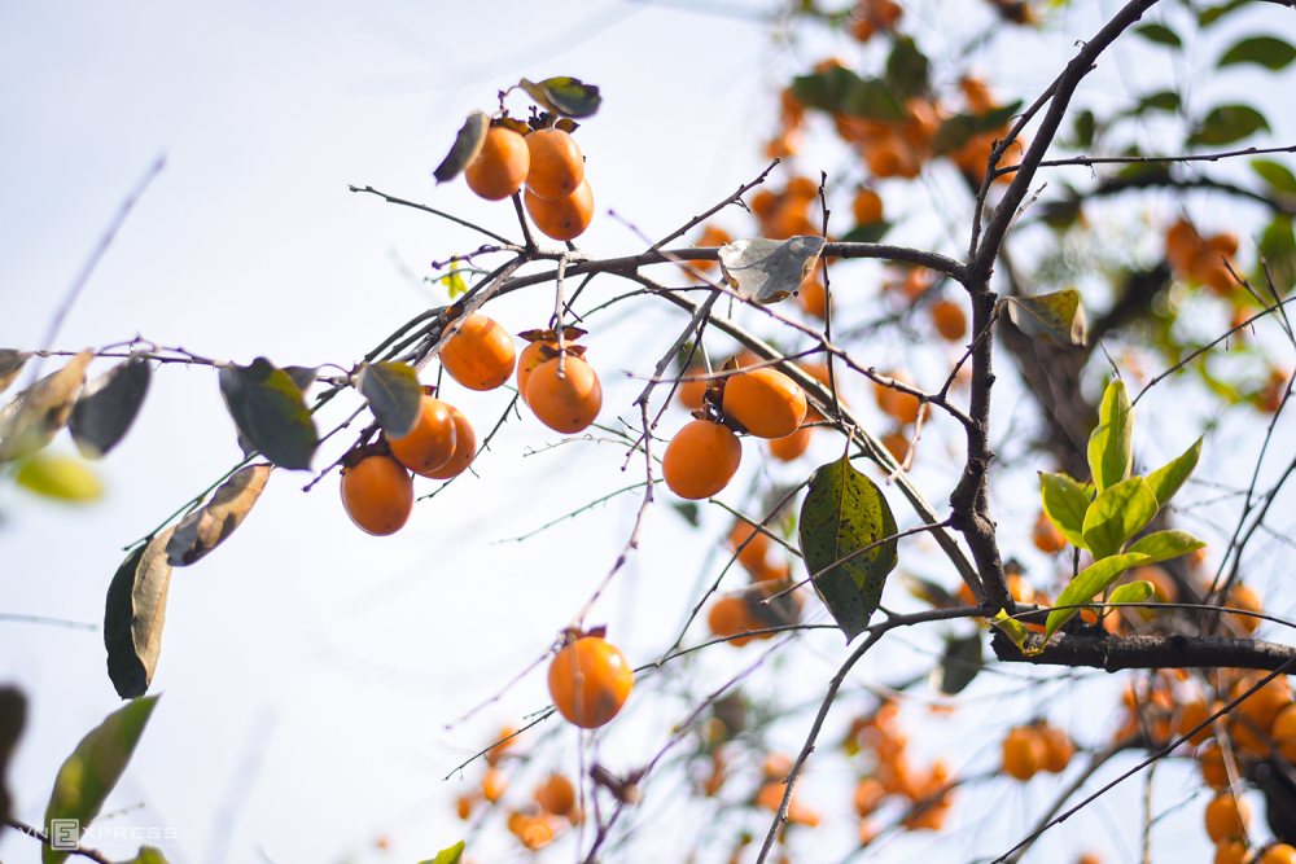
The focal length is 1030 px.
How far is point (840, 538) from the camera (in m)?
0.590
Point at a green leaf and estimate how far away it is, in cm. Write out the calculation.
Position in the image: (843, 535)
Endpoints: (837, 460), (857, 635)
Span in the image = sqrt((857 - 837)^2 + (635 - 460)^2) = 176 px
True span: about 10.0 cm
Distance = focal length * true span / span in the image = 1030 * 10.0 / 176 = 58.5 cm
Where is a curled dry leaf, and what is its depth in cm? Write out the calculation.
Position in the image: (138, 617)
Endpoints: (123, 698), (153, 538)
Span in the image = sqrt((153 - 123)^2 + (698 - 538)^2) = 163 px
True span: about 8.6 cm
Distance = focal length * true span / span in the image = 1030 * 8.6 / 163 = 54.3 cm
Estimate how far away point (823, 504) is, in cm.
59.3
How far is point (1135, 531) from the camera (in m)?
0.621
